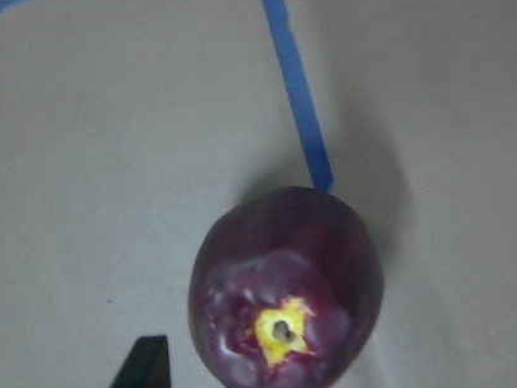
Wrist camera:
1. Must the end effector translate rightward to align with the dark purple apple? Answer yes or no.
No
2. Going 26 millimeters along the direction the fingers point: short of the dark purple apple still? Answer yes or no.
Yes
